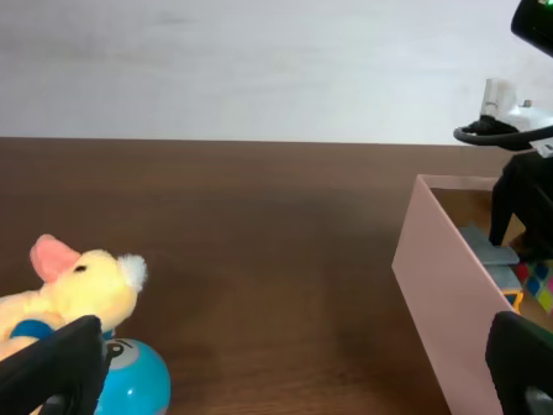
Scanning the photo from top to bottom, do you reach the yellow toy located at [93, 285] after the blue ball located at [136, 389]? no
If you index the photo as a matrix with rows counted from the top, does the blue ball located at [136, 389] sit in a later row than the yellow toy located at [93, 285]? yes
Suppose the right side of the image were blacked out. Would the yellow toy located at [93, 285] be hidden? no
